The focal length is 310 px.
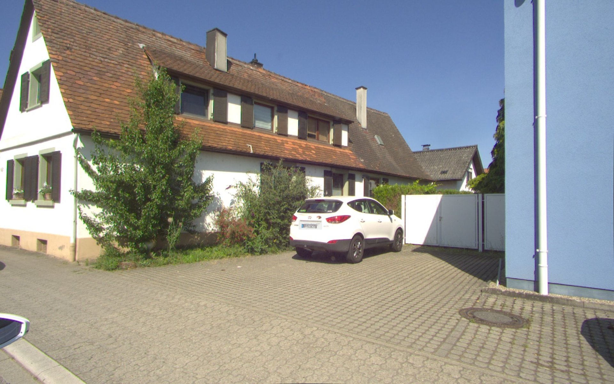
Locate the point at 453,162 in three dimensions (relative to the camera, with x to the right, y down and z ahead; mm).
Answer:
(11297, -2629, 24318)

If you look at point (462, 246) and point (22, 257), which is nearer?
point (22, 257)

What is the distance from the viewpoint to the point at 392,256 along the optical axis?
8939 millimetres

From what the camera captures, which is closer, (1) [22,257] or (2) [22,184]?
(1) [22,257]

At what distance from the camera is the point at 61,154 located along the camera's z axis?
8.39 meters

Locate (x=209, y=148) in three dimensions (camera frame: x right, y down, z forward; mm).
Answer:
(-3018, -1476, 9658)

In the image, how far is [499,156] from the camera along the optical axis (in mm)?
13271

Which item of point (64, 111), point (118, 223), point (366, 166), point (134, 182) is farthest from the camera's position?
point (366, 166)

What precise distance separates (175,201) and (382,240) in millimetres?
5701

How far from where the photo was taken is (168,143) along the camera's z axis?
819cm

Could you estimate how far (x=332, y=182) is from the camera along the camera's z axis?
44.9 feet

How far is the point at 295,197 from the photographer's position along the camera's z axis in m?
10.4

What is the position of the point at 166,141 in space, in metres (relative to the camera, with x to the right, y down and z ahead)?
(-3.71, -1.42, 8.27)

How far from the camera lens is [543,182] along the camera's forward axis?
4.92 meters

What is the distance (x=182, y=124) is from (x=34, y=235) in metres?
5.60

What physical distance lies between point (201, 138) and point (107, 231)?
3296 mm

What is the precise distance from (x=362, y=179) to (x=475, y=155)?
50.6ft

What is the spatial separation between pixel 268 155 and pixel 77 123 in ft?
18.0

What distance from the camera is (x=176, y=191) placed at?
9220 mm

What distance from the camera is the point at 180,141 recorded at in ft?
29.3

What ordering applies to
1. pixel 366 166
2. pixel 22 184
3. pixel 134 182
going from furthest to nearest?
pixel 366 166, pixel 22 184, pixel 134 182

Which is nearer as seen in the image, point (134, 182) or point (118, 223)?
point (134, 182)

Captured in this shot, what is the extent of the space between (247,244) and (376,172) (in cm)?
864
